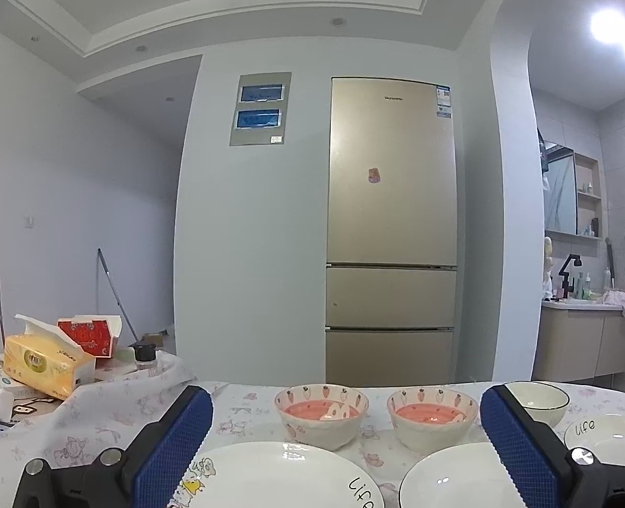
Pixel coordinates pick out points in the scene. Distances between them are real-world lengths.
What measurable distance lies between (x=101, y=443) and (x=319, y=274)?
1.537 m

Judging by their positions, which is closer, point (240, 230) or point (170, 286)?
point (240, 230)

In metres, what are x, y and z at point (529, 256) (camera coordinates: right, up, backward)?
(0.978, 0.014, -1.228)

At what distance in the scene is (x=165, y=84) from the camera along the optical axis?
7.304 ft

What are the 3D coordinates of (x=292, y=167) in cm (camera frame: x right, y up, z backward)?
(-11.6, 48.8, -177.7)

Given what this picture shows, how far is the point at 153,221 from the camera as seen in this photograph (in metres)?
3.438

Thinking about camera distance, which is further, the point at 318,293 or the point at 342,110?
the point at 318,293

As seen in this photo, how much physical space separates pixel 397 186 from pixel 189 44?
182.6 cm

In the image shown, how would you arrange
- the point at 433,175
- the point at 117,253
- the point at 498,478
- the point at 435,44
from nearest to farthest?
the point at 498,478, the point at 433,175, the point at 435,44, the point at 117,253

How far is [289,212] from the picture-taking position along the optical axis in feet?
5.812

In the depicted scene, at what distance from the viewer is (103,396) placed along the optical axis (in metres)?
0.309

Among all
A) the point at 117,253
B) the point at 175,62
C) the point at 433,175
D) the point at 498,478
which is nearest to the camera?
the point at 498,478

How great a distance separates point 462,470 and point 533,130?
159.8 centimetres

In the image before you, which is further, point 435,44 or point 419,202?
point 435,44

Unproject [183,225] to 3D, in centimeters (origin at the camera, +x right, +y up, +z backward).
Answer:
(-77.1, 18.2, -182.1)

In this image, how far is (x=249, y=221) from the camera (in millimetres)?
1789

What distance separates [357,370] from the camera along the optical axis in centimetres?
120.5

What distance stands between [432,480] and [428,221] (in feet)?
3.531

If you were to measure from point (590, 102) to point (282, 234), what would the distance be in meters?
2.467

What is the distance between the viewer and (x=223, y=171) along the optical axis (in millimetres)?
1810

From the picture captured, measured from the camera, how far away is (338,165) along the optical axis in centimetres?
123.7

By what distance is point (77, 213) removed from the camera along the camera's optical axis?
7.370ft

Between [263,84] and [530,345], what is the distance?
2074 millimetres
